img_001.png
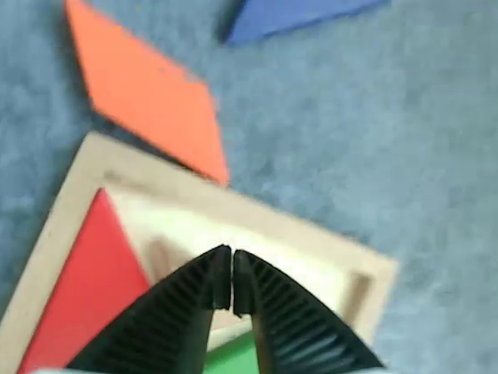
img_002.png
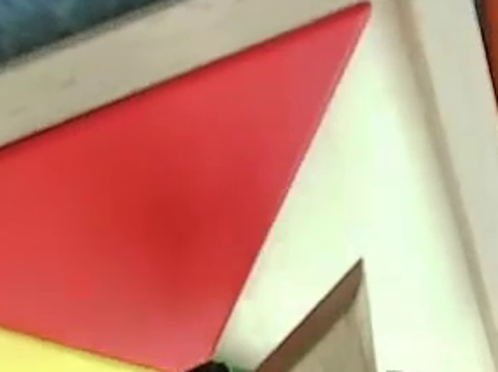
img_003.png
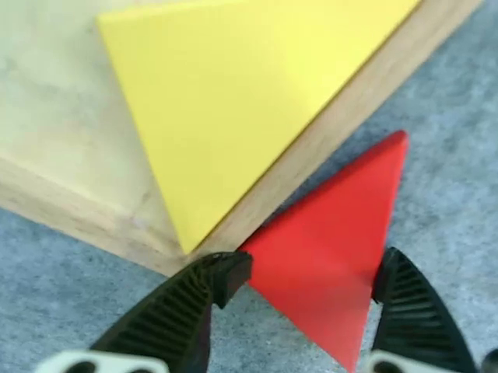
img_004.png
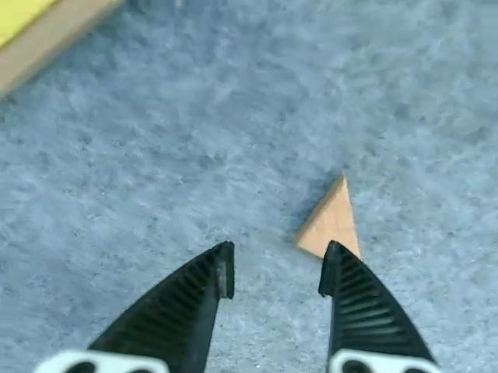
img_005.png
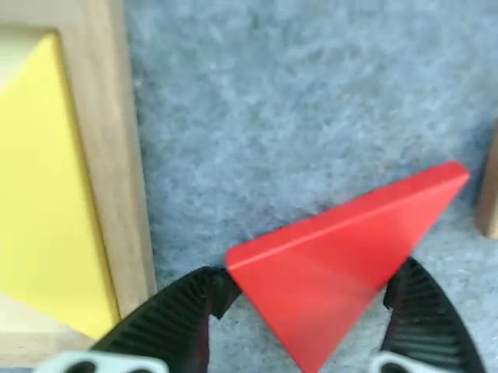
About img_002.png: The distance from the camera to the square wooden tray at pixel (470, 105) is 126 mm.
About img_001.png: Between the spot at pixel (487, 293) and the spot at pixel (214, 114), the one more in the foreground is the spot at pixel (214, 114).
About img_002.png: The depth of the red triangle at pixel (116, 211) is 122 mm.
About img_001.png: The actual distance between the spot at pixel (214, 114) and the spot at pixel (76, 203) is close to 50 mm.
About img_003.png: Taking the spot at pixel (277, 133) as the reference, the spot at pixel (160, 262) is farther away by 24 mm.
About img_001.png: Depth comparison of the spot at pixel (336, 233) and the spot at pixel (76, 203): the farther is the spot at pixel (336, 233).
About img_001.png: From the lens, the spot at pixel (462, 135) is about 169 mm away.
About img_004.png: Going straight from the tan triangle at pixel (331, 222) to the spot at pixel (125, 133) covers 89 mm.
